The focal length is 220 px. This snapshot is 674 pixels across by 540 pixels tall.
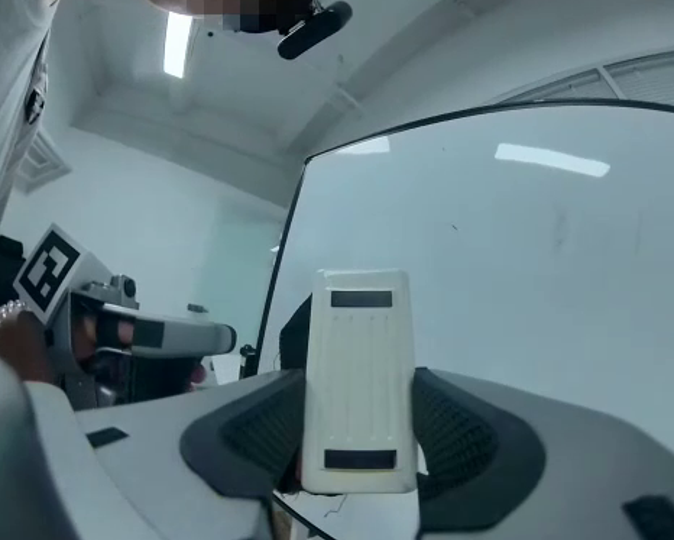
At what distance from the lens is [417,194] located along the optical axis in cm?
36.5

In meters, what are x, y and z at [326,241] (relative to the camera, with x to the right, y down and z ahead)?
(-0.024, -0.063, 0.474)

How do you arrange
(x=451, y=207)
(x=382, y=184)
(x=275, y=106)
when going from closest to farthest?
(x=451, y=207)
(x=382, y=184)
(x=275, y=106)

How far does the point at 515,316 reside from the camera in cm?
22.9

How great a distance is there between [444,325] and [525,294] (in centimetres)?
11.9

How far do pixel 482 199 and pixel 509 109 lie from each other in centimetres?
21.5

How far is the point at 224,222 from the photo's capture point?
88.18 inches

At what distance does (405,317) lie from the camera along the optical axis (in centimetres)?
9.8

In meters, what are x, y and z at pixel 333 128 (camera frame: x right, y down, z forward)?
(-0.064, -1.606, 2.226)

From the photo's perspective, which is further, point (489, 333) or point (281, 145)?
point (281, 145)

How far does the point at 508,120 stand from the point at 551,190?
16.6cm

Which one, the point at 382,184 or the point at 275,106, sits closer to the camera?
the point at 382,184

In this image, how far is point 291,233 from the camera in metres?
0.559

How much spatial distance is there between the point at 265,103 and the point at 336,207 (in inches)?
96.55

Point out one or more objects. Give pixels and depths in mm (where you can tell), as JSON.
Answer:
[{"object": "whiteboard", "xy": [570, 287]}, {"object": "eraser", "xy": [357, 384], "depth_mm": 94}]

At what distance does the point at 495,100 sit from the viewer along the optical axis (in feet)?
2.521

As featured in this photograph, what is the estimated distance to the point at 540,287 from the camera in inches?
8.52

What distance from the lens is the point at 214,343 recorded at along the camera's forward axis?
0.166 m
